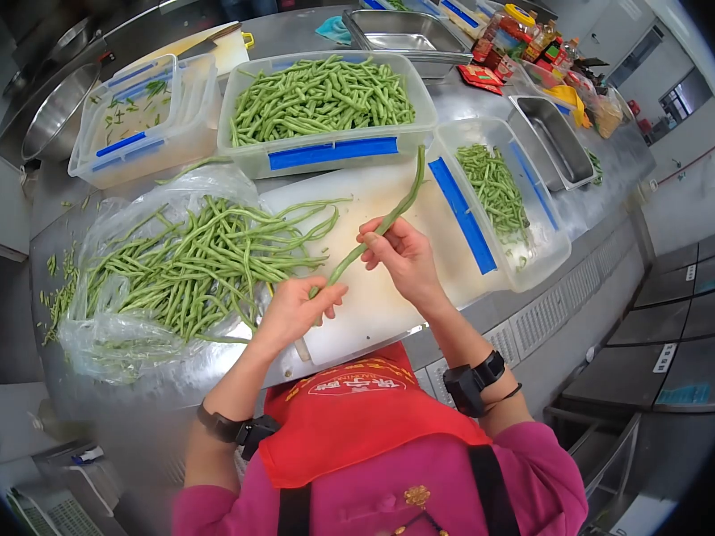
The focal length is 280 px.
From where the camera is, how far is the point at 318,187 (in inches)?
21.15

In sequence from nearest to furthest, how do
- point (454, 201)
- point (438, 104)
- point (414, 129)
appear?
point (414, 129)
point (454, 201)
point (438, 104)

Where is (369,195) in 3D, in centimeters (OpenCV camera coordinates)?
(2.6, -14.9, 55.0)

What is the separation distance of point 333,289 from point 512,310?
5.211 ft

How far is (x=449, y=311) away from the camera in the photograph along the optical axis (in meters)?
0.31

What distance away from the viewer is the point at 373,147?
46.3 cm

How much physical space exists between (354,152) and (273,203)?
186mm

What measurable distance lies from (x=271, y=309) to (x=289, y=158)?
0.933 feet

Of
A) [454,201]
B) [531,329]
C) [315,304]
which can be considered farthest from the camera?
[531,329]

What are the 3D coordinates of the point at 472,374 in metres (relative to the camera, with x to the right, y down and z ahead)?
(0.146, 0.135, 0.308)

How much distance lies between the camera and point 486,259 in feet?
1.53

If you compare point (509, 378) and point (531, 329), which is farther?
point (531, 329)

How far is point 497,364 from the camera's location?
316 mm

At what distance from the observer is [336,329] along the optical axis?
48.7cm

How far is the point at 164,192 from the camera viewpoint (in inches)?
16.99

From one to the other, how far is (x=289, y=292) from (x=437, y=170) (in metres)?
0.37

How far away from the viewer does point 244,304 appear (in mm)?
486

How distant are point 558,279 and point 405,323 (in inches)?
66.21

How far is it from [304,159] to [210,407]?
16.66 inches

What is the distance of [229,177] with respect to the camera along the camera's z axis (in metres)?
0.47

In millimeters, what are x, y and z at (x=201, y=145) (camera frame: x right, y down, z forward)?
(-342, -268, 491)

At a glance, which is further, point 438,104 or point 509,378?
point 438,104

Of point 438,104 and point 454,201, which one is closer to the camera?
point 454,201
